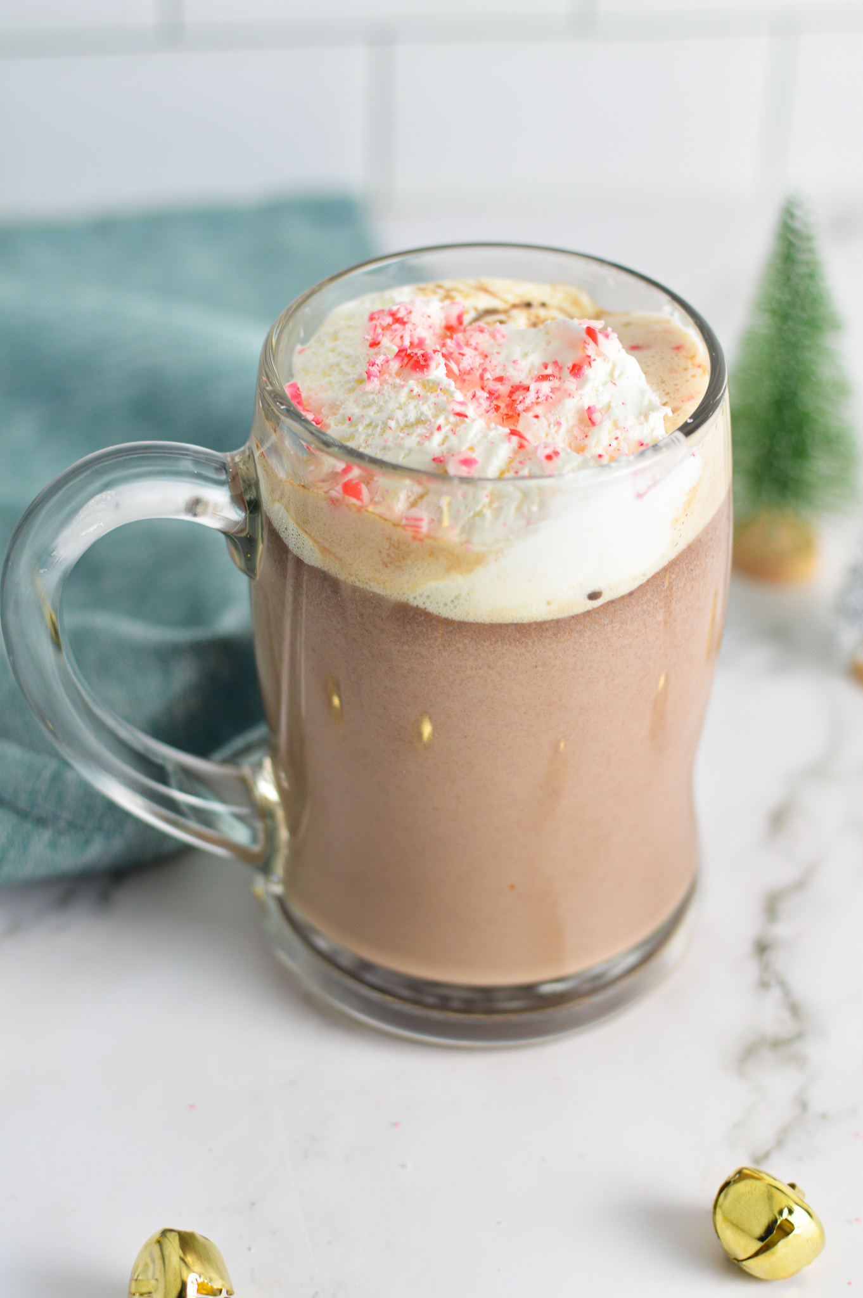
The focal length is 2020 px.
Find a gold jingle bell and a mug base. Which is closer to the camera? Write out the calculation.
Gold jingle bell: pixel (766, 1224), depth ≈ 32.6 cm
Mug base: pixel (450, 998), depth ≈ 37.2 cm
Depths: 32.6 < 37.2
Closer to the camera: gold jingle bell
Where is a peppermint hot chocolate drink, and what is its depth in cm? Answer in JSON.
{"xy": [492, 629], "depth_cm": 32.5}
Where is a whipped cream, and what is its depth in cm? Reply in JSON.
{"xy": [495, 448], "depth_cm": 31.9}
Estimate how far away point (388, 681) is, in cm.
33.4
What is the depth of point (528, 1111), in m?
0.36
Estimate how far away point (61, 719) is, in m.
0.36
